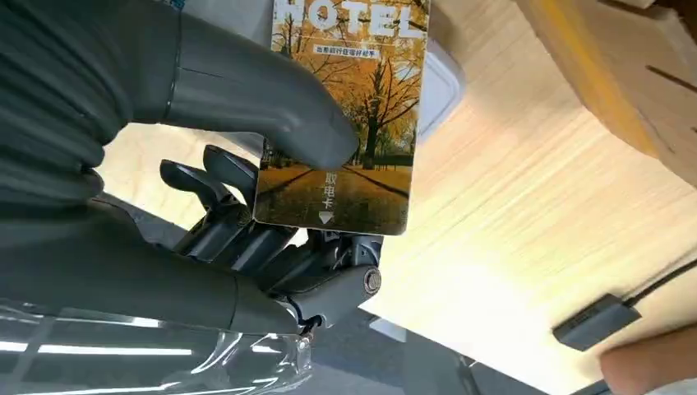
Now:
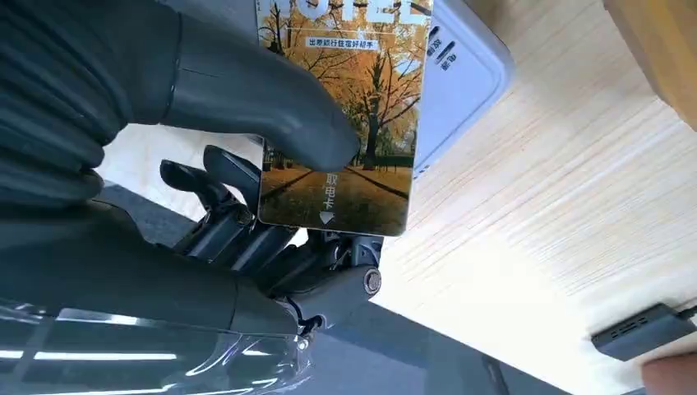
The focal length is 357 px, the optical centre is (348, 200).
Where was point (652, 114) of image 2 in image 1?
[581, 124]
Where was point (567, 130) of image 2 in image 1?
[515, 137]
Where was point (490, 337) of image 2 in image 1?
[462, 336]
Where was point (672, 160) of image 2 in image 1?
[601, 162]
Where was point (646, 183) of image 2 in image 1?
[583, 183]
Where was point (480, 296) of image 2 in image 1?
[450, 294]
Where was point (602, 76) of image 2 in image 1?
[538, 91]
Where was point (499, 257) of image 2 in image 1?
[465, 255]
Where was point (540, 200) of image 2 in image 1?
[497, 200]
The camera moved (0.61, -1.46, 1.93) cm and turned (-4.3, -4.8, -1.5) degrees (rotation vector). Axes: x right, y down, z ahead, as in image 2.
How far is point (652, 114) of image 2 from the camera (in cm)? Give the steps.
In image 1: (581, 124)
Lens distortion: small
Corrected for the turn = (581, 124) rotated by (4.3, 4.8, 1.5) degrees = (634, 97)
Shift in x = 634 - 652 = -18 px
Pixels from centre = 634 - 348 = 286 px
Depth = (focal length * move right - pixels from centre * move ahead) / shift = (357 * 0.61 - 286 * 1.93) / (-18) = (217.77 - 551.98) / (-18) = -334.21 / (-18) = 18.6 cm
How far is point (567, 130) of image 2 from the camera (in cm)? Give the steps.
In image 1: (515, 137)
Lens distortion: small
Corrected for the turn = (515, 137) rotated by (4.3, 4.8, 1.5) degrees = (558, 111)
Shift in y = 111 - 130 = -19 px
Pixels from centre = 111 - 200 = -89 px
Depth = (focal length * move down - pixels from centre * move ahead) / shift = (357 * (-1.46) - (-89) * 1.93) / (-19) = (-521.22 - (-171.77)) / (-19) = -349.45 / (-19) = 18.4 cm
